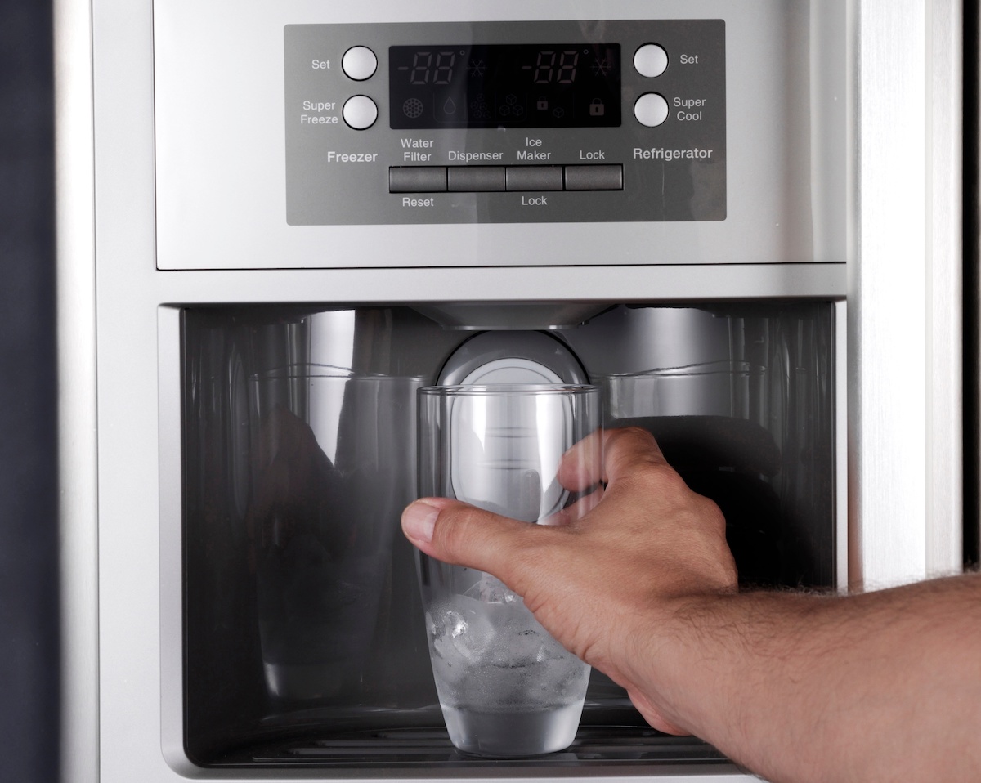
Question: How far away does the drip tray sit from the point where this was shot? Measure in centimetres.
Answer: 49

Question: Please tell me the depth of pixel (275, 461) as seen from the camera. Measure in centimetres.
Answer: 50

Question: Could you check if the clear glass tumbler is closer to the camera than 30 cm? (yes/no)
Answer: No

